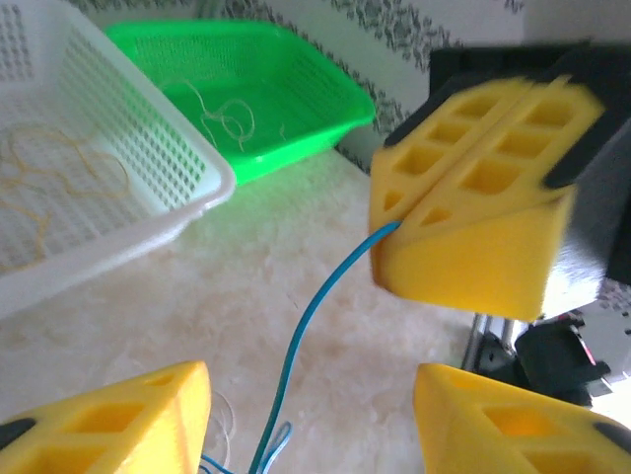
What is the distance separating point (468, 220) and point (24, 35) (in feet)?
1.849

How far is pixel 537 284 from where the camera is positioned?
3.29 inches

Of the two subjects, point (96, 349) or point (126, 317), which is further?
point (126, 317)

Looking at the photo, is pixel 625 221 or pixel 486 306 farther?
pixel 625 221

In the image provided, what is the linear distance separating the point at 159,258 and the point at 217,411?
0.170 metres

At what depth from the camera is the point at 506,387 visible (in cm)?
7.8

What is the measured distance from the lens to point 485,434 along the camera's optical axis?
62mm

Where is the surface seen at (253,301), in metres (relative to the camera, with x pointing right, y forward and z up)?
(-0.061, 0.432, -0.068)

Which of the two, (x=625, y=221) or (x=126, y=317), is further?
(x=126, y=317)

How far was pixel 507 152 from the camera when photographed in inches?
3.64

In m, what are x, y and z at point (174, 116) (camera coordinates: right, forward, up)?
(-0.142, 0.407, 0.131)

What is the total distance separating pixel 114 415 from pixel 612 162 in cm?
11.2

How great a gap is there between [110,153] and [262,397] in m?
0.329

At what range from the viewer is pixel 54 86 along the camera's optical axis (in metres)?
0.477

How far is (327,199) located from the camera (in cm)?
60.1

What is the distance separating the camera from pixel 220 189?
1.205 ft

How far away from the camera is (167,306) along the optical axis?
0.386 meters
